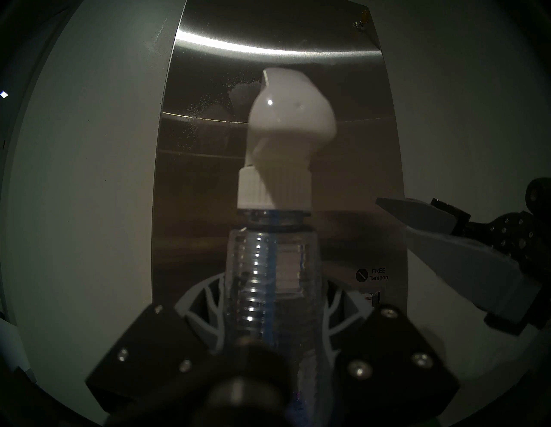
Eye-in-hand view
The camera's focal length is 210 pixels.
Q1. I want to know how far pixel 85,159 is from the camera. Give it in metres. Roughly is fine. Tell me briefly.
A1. The range from the camera to pixel 85,159 is 0.20 m.

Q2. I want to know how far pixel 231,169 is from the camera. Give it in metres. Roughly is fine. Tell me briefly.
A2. The range from the camera to pixel 231,169 is 0.23 m.

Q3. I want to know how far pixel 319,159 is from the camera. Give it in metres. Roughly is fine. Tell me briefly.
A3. The range from the camera to pixel 319,159 is 0.25 m.

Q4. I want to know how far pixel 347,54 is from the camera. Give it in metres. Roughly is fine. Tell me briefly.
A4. The range from the camera to pixel 347,54 is 0.27 m.

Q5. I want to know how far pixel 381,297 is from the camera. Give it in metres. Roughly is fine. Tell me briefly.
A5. The range from the camera to pixel 381,297 is 0.24 m.

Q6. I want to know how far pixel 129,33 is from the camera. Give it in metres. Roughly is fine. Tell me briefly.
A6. The range from the camera to pixel 129,33 is 0.22 m.

